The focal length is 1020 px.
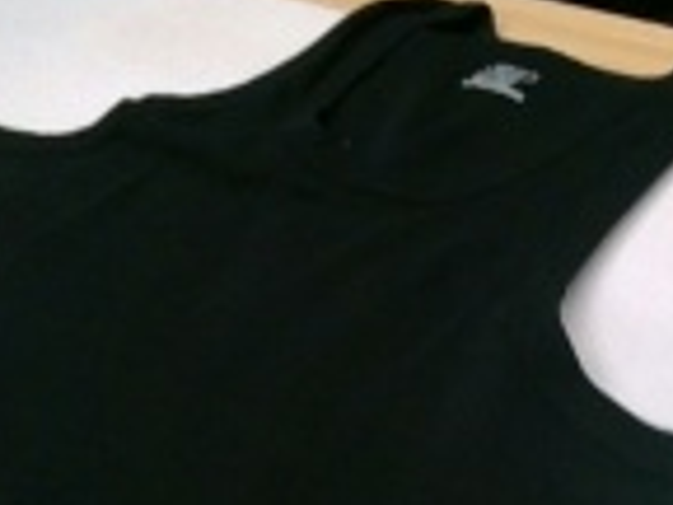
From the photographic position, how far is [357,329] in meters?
0.336

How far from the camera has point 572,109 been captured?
429 mm

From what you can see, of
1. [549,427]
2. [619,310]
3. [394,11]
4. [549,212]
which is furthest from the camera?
[394,11]

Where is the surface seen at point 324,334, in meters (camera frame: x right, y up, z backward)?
(-0.003, -0.027, -0.336)

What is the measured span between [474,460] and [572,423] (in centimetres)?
3.0

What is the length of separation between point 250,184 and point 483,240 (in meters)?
0.102

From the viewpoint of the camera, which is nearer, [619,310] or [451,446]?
[451,446]

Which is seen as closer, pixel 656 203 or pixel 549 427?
pixel 549 427

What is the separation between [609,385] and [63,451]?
168mm

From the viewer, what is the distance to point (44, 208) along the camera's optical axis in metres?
0.418

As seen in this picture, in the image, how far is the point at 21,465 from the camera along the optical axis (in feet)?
1.001

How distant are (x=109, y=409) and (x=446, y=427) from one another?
0.107m

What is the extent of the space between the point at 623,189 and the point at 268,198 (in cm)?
13.5

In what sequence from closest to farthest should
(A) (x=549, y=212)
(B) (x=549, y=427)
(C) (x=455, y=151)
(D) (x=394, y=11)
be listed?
(B) (x=549, y=427) → (A) (x=549, y=212) → (C) (x=455, y=151) → (D) (x=394, y=11)

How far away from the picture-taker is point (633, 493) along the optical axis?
0.872 ft

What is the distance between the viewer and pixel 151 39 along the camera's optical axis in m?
0.541

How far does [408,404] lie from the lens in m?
0.305

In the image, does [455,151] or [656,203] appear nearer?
[656,203]

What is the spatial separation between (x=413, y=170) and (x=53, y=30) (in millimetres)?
260

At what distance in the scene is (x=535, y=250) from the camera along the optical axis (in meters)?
0.354

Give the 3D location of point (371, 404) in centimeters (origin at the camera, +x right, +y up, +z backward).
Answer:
(1.1, -4.7, -30.7)

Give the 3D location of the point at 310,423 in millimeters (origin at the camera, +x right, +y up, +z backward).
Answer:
(-7, -52, -304)

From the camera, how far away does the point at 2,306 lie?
370 mm
